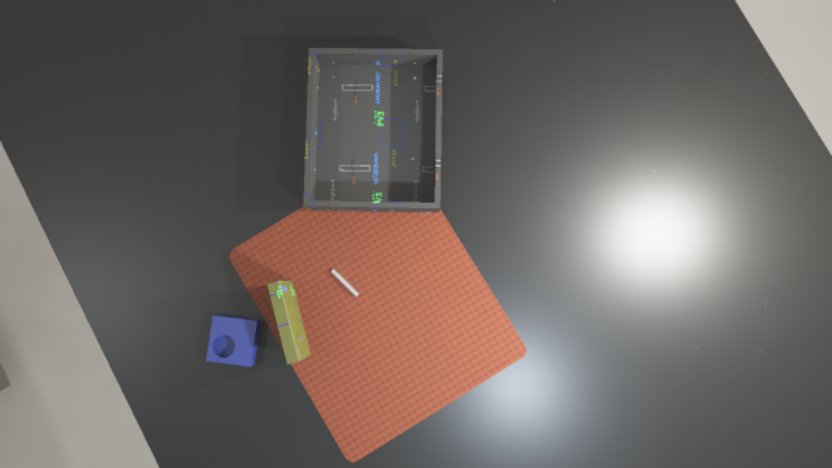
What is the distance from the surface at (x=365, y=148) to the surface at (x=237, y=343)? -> 14.1 inches
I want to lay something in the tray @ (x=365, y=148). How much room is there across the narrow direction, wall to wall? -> 7.3 inches
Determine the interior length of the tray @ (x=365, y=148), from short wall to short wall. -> 8.9 inches
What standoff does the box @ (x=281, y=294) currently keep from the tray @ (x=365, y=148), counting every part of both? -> 4.5 inches
